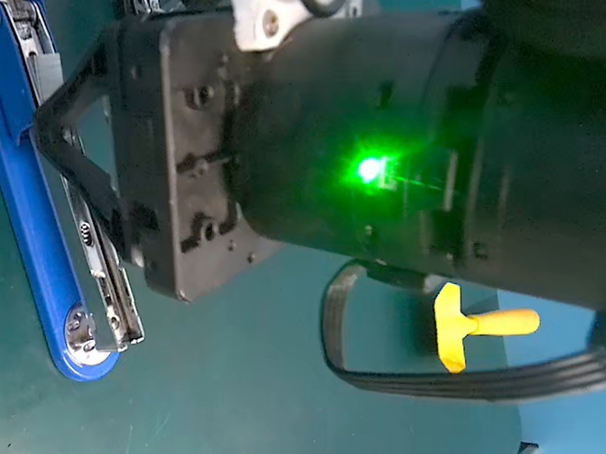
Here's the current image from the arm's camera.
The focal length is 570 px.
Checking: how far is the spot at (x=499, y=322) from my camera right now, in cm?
It's roughly 58.5 centimetres from the lens.
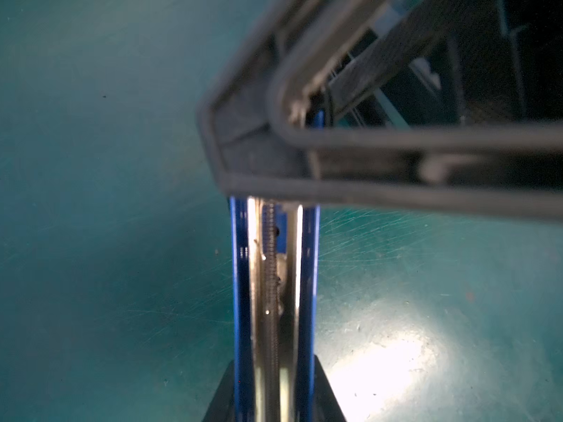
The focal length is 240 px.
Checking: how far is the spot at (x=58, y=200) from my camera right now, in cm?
It's roughly 14.0 centimetres from the lens.
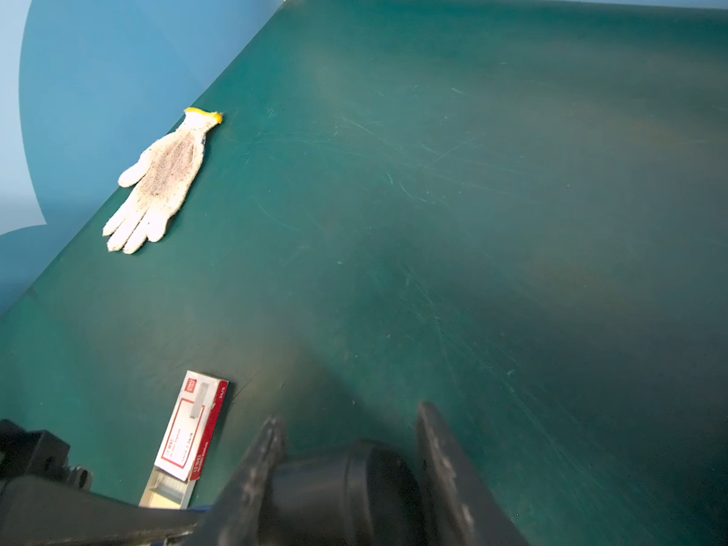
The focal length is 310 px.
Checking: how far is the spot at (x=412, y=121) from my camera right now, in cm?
It's roughly 31.3 centimetres from the lens.
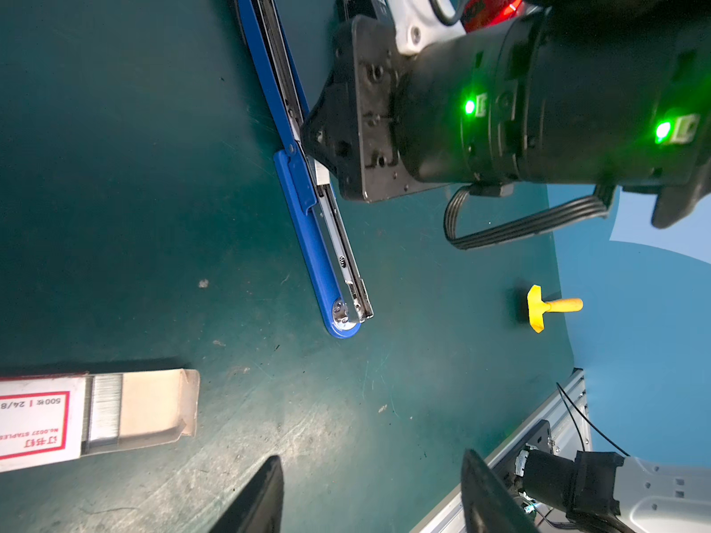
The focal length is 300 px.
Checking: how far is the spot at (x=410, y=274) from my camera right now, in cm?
It's roughly 32.3 centimetres from the lens.
